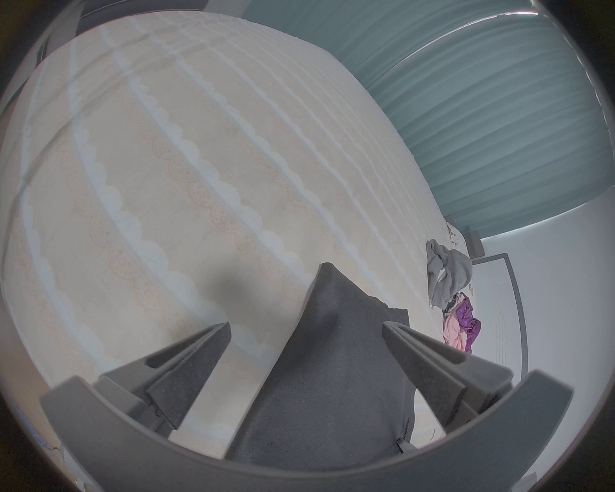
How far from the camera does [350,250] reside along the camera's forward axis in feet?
0.691

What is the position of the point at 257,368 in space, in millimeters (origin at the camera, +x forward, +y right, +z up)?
(109, -39, -95)

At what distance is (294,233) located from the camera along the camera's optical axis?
163 mm

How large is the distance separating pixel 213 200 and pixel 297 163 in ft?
0.376

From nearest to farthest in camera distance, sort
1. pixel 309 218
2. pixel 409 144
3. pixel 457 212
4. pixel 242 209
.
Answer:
pixel 242 209 < pixel 309 218 < pixel 409 144 < pixel 457 212

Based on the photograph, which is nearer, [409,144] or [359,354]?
[359,354]

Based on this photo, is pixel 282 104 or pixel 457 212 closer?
pixel 282 104

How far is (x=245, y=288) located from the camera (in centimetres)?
12.2

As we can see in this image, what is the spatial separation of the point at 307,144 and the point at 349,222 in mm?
127

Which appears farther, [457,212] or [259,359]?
[457,212]

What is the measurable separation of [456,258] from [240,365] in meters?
0.579

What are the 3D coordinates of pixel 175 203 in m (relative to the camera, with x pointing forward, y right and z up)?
(0.103, -0.099, 0.032)

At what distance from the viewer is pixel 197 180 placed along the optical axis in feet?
0.382

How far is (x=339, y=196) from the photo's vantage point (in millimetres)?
226

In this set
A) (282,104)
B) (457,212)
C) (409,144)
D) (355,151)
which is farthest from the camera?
(457,212)

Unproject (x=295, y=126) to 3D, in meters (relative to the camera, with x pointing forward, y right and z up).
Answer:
(0.211, -0.017, 0.175)

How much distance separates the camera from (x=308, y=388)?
0.114 m

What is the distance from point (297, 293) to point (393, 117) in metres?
1.514

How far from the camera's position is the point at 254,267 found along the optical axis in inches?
5.15

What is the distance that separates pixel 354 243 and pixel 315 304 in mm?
108

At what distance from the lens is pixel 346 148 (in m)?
0.283

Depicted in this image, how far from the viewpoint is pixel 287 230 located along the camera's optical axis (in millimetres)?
159

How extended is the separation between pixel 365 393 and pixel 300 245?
0.599 feet
